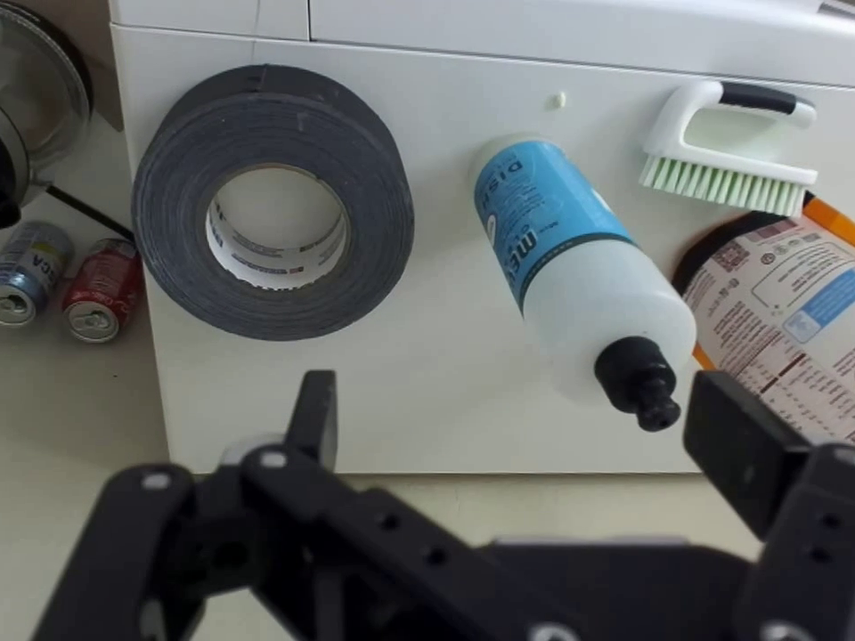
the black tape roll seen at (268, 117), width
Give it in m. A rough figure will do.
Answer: The black tape roll seen at (268, 117): about 0.15m.
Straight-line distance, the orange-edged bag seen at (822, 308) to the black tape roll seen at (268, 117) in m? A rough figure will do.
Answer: About 0.32m apart.
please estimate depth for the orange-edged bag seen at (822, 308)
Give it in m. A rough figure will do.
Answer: It's about 0.37m away.
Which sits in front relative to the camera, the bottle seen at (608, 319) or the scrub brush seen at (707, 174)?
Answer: The nearer one is the bottle.
